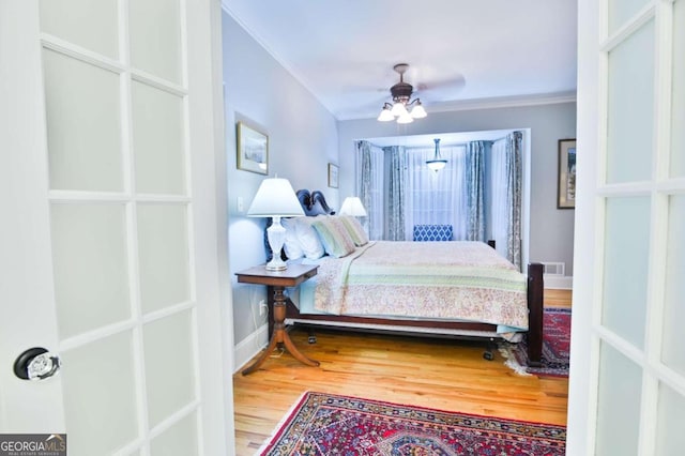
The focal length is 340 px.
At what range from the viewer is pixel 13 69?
0.60 meters

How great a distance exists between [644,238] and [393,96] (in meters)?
3.51

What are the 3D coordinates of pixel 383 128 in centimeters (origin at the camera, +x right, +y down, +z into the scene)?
(65, -155, 529)

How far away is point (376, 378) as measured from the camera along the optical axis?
2.36 m

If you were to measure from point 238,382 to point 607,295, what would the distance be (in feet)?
7.29

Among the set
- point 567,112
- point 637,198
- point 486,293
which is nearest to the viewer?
point 637,198

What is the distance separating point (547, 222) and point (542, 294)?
2963 mm

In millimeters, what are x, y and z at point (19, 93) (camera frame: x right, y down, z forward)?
(-581, -242, 606)

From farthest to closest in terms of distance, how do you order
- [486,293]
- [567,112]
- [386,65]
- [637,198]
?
[567,112], [386,65], [486,293], [637,198]

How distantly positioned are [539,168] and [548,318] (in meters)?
2.31

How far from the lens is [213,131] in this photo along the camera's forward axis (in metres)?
1.16

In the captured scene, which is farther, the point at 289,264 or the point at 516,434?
the point at 289,264

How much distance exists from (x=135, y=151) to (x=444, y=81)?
12.8 feet

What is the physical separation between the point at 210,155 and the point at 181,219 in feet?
0.82

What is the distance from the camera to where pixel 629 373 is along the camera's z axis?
735mm

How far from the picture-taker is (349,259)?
116 inches

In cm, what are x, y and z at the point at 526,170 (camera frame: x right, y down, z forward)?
(271, -84, 497)

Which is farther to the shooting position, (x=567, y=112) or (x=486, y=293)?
(x=567, y=112)

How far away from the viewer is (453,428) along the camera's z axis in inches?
70.1

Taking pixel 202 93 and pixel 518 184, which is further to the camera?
pixel 518 184

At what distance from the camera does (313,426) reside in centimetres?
182

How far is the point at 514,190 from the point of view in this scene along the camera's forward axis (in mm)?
5102

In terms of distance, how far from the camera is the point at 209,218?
113 centimetres
